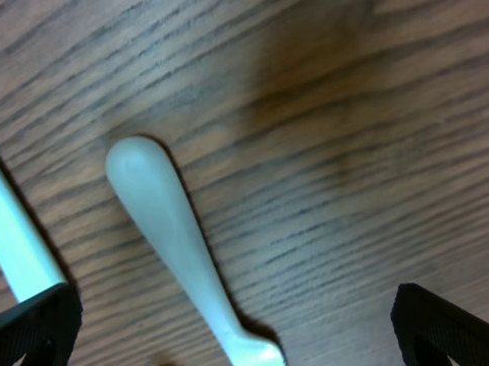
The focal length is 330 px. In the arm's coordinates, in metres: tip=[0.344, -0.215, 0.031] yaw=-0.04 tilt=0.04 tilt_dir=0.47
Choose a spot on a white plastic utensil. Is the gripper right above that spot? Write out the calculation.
White plastic utensil: pixel (143, 177)
Going straight down, the gripper lands at: (228, 232)
Error right in the image ≈ -0.029 m
Error up in the image ≈ 0.025 m
Image right, in the arm's axes = (cos(yaw), sin(yaw)) = (cos(-0.04), sin(-0.04)) = (0.999, -0.040)
Image up, in the arm's axes = (-sin(yaw), cos(yaw)) = (0.040, 0.999)
Move = error right · image right + error up · image up = -0.029 · (0.999, -0.040) + 0.025 · (0.040, 0.999) = (-0.028, 0.026) m
Target = tip + move = (0.344, -0.215) + (-0.028, 0.026) = (0.316, -0.189) m
Distance to move = √((-0.028)² + 0.026²) = 0.038 m
Lined up (within 0.02 m)? 0.038 ≥ 0.02, so no
